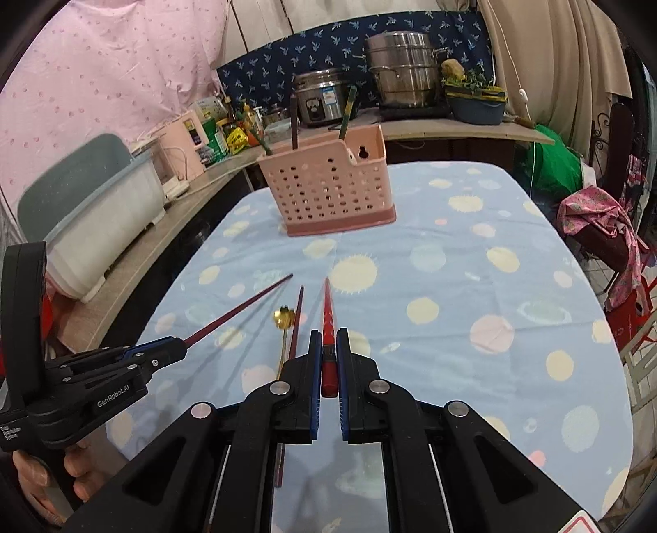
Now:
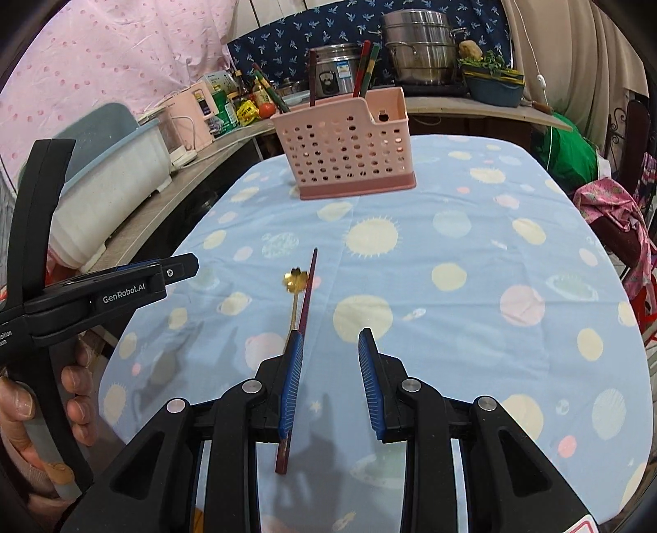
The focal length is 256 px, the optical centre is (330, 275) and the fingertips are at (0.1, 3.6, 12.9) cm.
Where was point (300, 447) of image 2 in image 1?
[292, 464]
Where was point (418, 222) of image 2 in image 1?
[396, 258]
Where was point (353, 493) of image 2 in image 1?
[339, 504]
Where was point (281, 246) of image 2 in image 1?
[270, 283]
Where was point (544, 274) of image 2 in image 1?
[516, 301]
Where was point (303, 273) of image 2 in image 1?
[291, 311]
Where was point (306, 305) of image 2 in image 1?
[294, 340]
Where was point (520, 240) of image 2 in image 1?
[493, 269]
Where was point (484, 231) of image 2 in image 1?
[458, 263]
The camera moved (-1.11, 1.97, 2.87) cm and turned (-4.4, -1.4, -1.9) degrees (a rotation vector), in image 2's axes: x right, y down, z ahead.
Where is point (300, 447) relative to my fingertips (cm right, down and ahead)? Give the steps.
Same point in image 1: (292, 464)
Lens distortion: too large to triangulate
Depth by eye ~ 15.8 cm
Right of the camera ~ -2.2 cm
Down from the camera ~ 12.9 cm
From the fingertips = (right, down, depth) - fingertips = (-2.2, 12.9, 15.8) - (0.1, 3.6, 12.9) = (-2.3, 9.3, 2.9) cm
Would closing now pinch that exact spot? no
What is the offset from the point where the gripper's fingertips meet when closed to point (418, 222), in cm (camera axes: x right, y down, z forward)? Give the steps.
Same point in image 1: (396, 258)
Lens distortion: too large to triangulate
Depth by eye ~ 29.0 cm
Right of the camera ~ 10.6 cm
Down from the camera ~ -6.4 cm
From the fingertips = (right, down, depth) - fingertips = (10.6, -6.4, 29.0) - (0.1, 3.6, 12.9) = (10.5, -10.0, 16.1) cm
Would closing now pinch that exact spot? no
